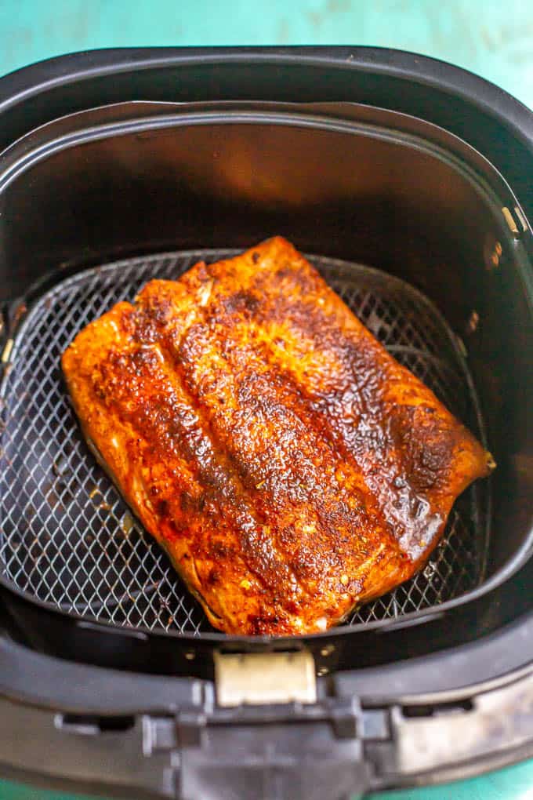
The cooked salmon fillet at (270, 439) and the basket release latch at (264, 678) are 127 millimeters apart.
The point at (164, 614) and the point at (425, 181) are 225 millimeters apart.
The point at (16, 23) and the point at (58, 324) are 159 millimeters apart.
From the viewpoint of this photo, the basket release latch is 368 millimeters away.
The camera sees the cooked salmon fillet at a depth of 470 millimeters.
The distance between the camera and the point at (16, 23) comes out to 567 millimeters.
